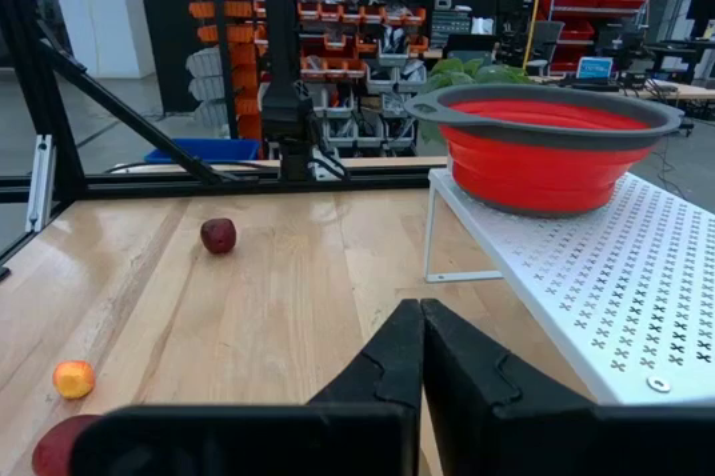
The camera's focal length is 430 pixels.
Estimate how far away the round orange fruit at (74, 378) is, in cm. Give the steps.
True size: about 2.9 cm
Edges: (74, 360), (74, 398)
Apparent size = 398 - 360 = 38 px
Depth = focal length * true size / apparent size = 430 * 2.9 / 38 = 32.8 cm
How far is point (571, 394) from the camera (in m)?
0.060
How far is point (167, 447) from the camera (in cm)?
3.5
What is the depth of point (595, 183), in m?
0.324
